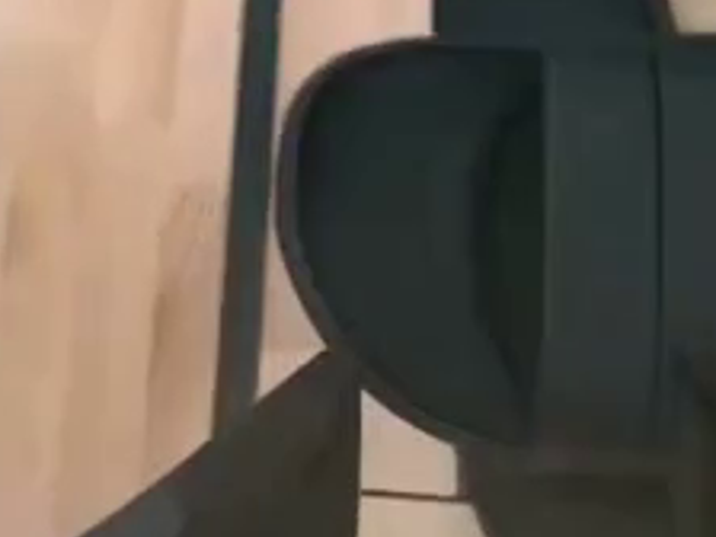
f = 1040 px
Prompt: Need to know how long the strap at (599, 353) is before moving on. Answer in centimeters.
Response: Around 8.5 centimetres.

Prompt: I'm wondering whether the strap at (599, 353) is less wide than 1.3 centimetres. (yes/no)
Response: No.

